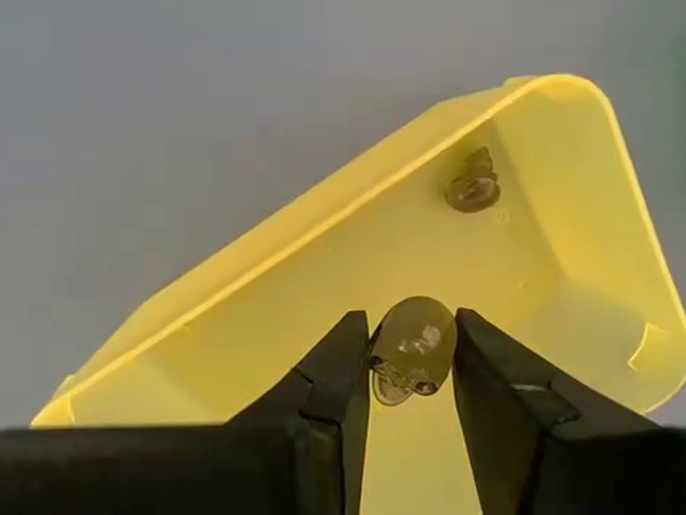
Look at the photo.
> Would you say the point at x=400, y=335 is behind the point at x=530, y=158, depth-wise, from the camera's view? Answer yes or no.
no
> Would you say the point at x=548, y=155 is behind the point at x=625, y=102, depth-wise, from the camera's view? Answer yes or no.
no
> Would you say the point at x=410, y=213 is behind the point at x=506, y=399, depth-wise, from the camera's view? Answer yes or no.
yes
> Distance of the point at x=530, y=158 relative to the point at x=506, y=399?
approximately 12.1 centimetres
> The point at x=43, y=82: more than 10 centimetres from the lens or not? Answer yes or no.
yes
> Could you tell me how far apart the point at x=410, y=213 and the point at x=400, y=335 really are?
approximately 10.2 centimetres
